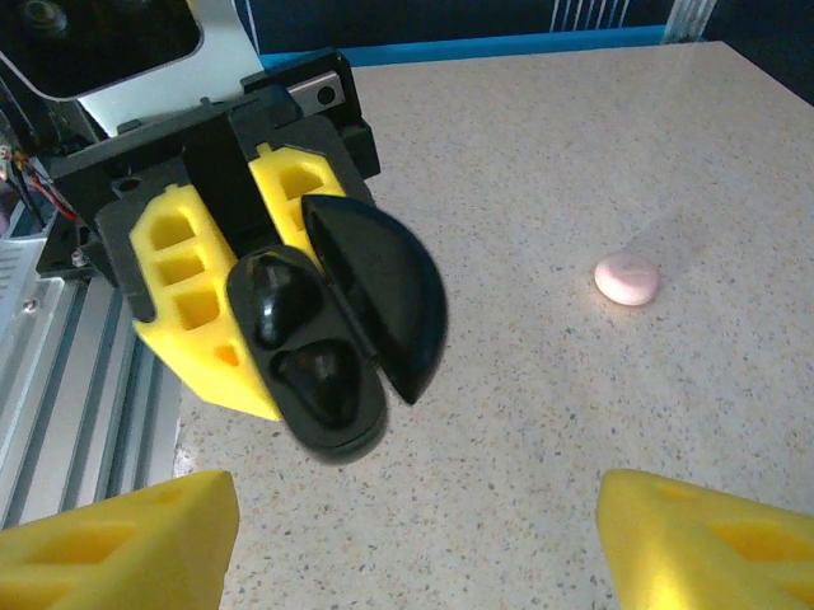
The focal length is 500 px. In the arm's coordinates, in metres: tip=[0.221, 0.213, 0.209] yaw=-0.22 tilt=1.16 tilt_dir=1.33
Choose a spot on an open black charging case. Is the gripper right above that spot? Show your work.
Open black charging case: pixel (341, 440)
Going straight down, the gripper lands: below the picture
Gap right in the picture ≈ -0.015 m
Gap up in the picture ≈ 0.007 m
Picture right, in the arm's axes = (cos(yaw), sin(yaw)) = (cos(-0.22), sin(-0.22)) = (0.976, -0.218)
Picture up, in the arm's axes = (-sin(yaw), cos(yaw)) = (0.218, 0.976)
Move = gap right × picture right + gap up × picture up = -0.015 × (0.976, -0.218) + 0.007 × (0.218, 0.976) = (-0.013, 0.010) m
Goal = tip + move = (0.221, 0.213) + (-0.013, 0.010) = (0.208, 0.223) m
Distance to move = √((-0.013)² + 0.010²) = 0.016 m
Lined up (within 0.02 m)? 0.016 < 0.02, so yes
